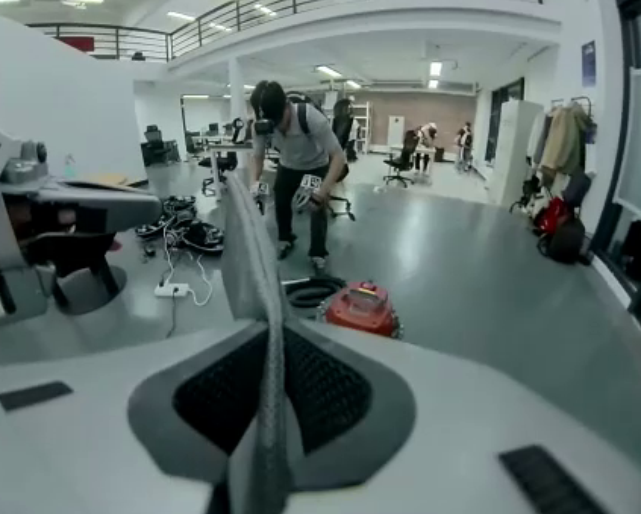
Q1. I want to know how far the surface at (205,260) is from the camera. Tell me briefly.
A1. About 1.69 m from the camera.

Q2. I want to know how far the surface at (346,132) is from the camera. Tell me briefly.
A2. About 2.17 m from the camera.

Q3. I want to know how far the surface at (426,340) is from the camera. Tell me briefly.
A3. About 1.23 m from the camera.

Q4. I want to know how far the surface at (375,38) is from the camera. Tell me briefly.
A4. About 2.67 m from the camera.

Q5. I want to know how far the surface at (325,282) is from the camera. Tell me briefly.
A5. About 1.47 m from the camera.

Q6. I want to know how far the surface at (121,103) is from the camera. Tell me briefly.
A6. About 2.40 m from the camera.

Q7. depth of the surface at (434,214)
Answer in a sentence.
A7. Its depth is about 2.72 m.

